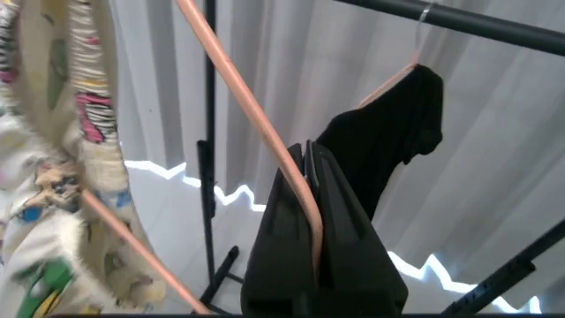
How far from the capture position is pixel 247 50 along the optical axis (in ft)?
3.379

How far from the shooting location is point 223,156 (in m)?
1.338

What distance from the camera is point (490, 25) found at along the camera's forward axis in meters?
0.358

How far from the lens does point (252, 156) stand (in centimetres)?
131.5

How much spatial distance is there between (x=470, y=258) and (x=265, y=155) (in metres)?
0.981

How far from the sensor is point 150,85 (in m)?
1.221

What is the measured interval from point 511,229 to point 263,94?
1.058 m

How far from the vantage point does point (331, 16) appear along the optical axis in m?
0.830

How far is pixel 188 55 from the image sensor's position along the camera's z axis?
1081 millimetres

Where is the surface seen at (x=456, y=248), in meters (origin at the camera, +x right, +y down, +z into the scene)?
(0.746, 0.384, 1.193)

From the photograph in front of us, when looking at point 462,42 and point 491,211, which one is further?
point 491,211

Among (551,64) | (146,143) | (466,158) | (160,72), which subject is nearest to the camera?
(551,64)

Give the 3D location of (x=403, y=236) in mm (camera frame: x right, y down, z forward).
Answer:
(546, 350, 1268)

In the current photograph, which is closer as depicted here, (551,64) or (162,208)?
(551,64)

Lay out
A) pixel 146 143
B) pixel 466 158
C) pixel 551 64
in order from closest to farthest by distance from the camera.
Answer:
pixel 551 64 → pixel 466 158 → pixel 146 143

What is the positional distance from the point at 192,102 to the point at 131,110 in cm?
37.6

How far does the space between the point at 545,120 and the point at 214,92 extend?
90.6 centimetres

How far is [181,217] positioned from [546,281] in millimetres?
1564

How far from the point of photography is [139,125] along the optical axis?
1423 millimetres

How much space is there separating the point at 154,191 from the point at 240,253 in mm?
563

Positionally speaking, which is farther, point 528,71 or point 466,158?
point 466,158

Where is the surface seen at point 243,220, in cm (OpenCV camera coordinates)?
(-18.4, 30.1, 138.4)

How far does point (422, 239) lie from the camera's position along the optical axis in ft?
4.052
